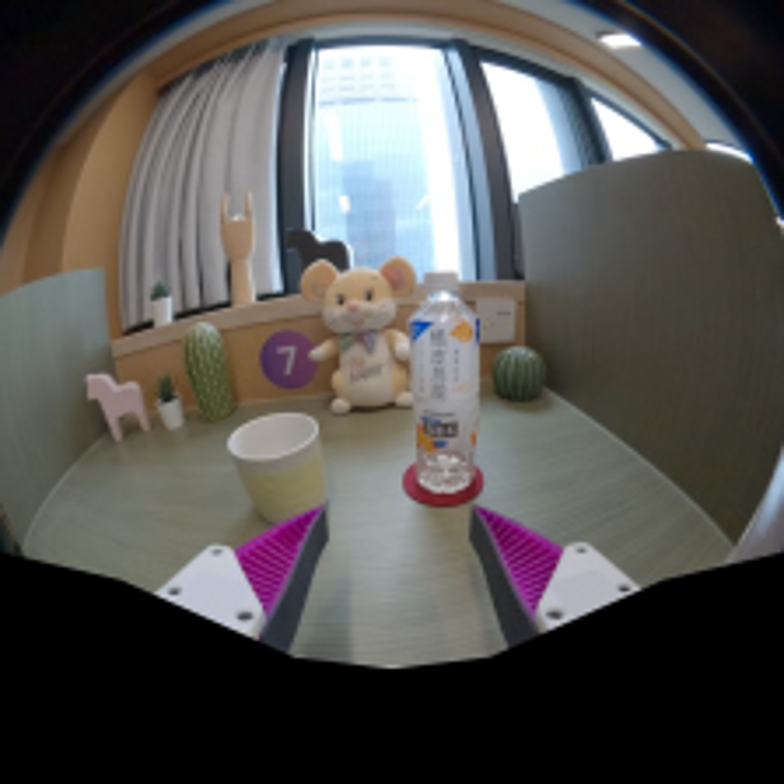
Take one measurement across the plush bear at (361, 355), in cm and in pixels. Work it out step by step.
True size ≈ 23.3 cm
Edges: (357, 266), (364, 405)
Apparent size = √((364 - 357)² + (405 - 266)²) = 139 px
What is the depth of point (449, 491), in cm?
30.0
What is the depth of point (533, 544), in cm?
10.2
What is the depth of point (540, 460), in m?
0.343
